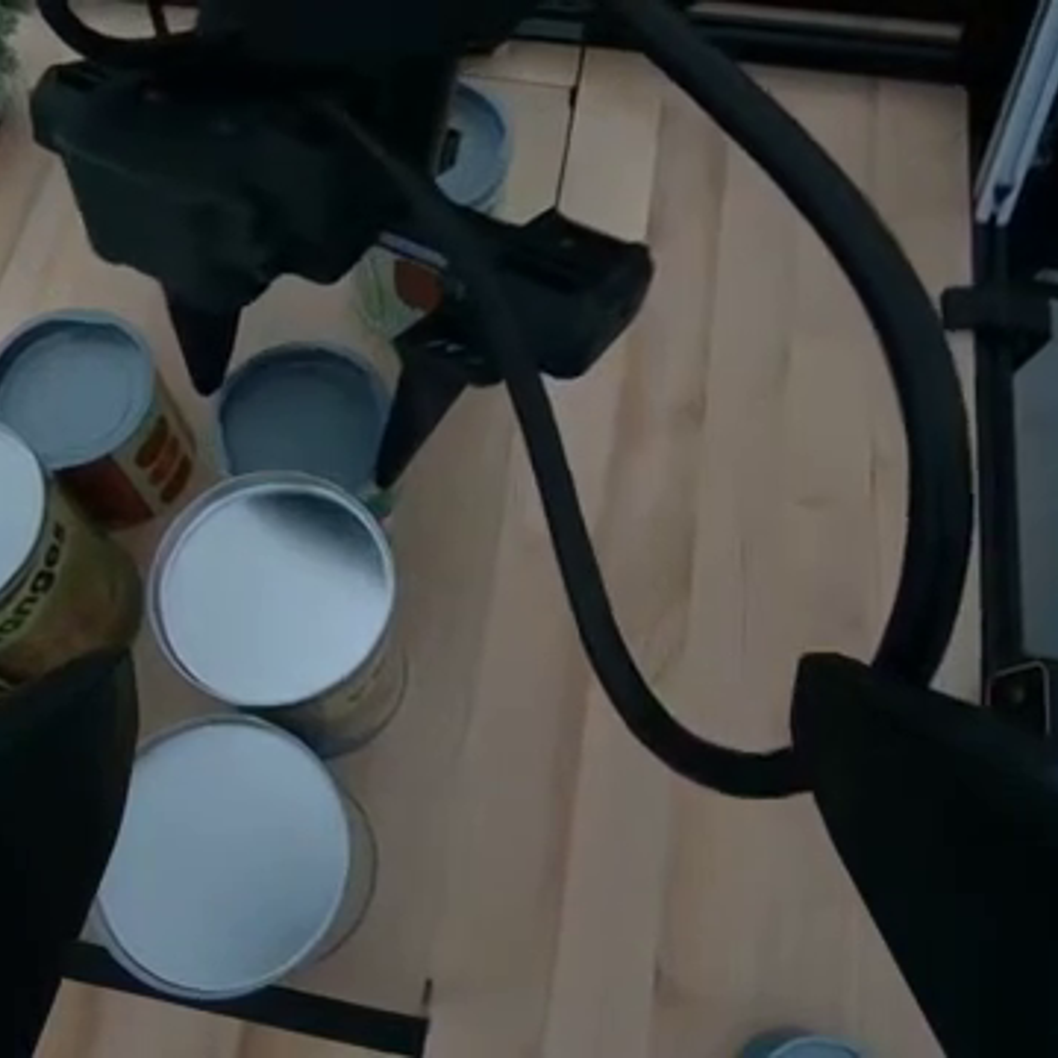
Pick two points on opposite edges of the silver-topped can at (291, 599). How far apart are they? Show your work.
Actual span: about 6.7 cm
Edge pixels: (236, 705), (347, 495)
Apparent span = sqrt((347 - 236)^2 + (705 - 495)^2) = 238 px
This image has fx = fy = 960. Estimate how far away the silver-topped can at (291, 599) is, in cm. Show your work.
Depth = focal length * actual span / apparent span = 960 * 6.7 / 238 = 27.0 cm
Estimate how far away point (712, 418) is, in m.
0.544
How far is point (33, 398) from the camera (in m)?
0.339
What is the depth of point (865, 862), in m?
0.095
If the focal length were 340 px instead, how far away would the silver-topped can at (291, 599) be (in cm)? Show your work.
Depth = focal length * actual span / apparent span = 340 * 6.7 / 238 = 9.6 cm
